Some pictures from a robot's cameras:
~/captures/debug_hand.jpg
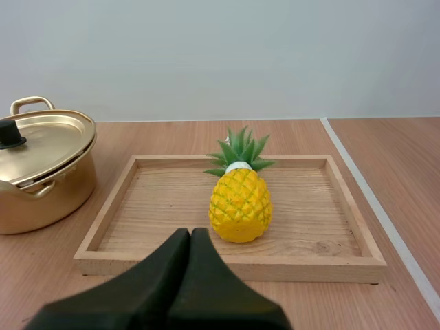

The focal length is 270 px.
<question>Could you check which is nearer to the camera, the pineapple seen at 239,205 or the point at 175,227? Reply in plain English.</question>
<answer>Going with the pineapple seen at 239,205.</answer>
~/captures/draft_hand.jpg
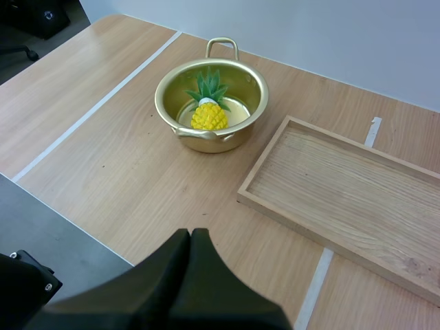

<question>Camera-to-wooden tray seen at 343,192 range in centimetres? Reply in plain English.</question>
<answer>Somewhere near 35.9 centimeters.</answer>
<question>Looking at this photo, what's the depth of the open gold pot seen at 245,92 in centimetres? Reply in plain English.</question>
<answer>Looks like 44.2 centimeters.</answer>
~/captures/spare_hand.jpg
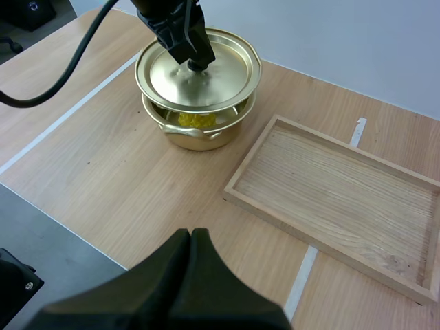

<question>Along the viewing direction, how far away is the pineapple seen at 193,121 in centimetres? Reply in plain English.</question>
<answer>Roughly 35.4 centimeters.</answer>
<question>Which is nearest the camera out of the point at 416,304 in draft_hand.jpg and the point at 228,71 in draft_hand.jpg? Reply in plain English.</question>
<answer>The point at 416,304 in draft_hand.jpg is closest.</answer>
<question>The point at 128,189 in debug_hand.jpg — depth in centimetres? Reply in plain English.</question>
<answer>I'd estimate 32.0 centimeters.</answer>
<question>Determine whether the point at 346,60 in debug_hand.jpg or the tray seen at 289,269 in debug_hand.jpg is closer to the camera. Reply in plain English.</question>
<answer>the tray seen at 289,269 in debug_hand.jpg</answer>
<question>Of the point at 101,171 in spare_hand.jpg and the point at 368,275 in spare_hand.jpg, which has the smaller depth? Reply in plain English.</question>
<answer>The nearer one is the point at 368,275 in spare_hand.jpg.</answer>
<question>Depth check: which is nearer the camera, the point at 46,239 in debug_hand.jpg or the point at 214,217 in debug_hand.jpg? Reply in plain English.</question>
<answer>It's the point at 214,217 in debug_hand.jpg.</answer>
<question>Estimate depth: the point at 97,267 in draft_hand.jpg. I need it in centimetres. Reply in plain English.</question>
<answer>Its depth is about 105.6 centimeters.</answer>
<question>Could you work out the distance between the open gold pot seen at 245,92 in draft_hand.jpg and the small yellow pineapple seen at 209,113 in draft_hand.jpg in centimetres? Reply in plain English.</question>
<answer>Just about 9.7 centimeters.</answer>
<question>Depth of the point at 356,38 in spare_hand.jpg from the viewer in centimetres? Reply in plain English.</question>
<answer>Somewhere near 41.7 centimeters.</answer>
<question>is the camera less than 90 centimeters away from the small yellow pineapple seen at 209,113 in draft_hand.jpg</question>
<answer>Yes.</answer>
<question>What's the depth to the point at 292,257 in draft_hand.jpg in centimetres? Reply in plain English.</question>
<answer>Roughly 32.4 centimeters.</answer>
